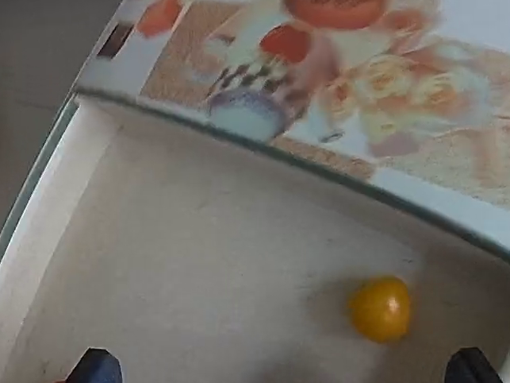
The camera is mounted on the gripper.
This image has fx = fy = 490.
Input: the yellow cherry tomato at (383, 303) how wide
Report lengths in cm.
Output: roughly 2.0 centimetres
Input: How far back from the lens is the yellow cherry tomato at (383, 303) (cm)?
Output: roughly 15.2 centimetres
